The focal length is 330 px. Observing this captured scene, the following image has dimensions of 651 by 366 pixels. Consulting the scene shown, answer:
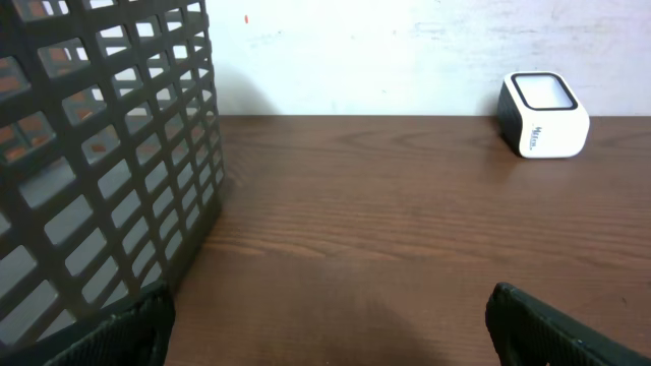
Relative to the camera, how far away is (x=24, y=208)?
0.457ft

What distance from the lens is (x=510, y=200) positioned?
0.393m

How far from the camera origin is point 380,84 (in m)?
0.585

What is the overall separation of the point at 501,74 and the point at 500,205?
0.929 ft

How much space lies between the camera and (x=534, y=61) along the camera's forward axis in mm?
539

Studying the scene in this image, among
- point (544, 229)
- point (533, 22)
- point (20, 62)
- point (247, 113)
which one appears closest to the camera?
point (20, 62)

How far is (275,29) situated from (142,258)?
44.4 centimetres

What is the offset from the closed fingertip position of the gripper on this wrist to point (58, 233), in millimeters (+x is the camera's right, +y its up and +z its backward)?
(-129, 10, -62)

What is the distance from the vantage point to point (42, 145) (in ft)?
0.477

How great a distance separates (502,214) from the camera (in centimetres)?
37.4

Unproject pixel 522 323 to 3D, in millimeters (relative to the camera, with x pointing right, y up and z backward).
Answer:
(47, -34, -78)

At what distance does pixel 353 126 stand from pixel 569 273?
1.247 ft

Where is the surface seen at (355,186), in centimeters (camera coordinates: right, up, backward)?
(3.6, -0.4, -43.0)

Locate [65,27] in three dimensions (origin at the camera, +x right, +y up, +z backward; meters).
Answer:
(-0.122, 0.072, -0.152)

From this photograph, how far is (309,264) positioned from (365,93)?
1.231 ft

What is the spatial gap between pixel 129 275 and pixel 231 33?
0.470 m

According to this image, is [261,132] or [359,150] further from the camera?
[261,132]

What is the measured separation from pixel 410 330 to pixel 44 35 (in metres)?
0.288

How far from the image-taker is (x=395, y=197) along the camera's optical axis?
16.08 inches

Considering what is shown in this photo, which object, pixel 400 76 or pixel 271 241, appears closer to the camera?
pixel 271 241

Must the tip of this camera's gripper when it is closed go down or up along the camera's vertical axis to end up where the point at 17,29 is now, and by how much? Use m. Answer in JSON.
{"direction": "up", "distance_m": 0.095}

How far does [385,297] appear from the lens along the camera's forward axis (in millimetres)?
289

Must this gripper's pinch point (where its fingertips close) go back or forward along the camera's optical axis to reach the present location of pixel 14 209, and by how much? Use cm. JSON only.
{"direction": "forward", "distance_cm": 4.0}

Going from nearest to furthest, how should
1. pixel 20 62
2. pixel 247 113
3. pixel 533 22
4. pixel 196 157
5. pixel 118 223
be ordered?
pixel 20 62 → pixel 118 223 → pixel 196 157 → pixel 533 22 → pixel 247 113

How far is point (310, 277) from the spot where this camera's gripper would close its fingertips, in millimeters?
222

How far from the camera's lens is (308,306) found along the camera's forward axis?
0.931ft

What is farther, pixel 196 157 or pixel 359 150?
pixel 359 150
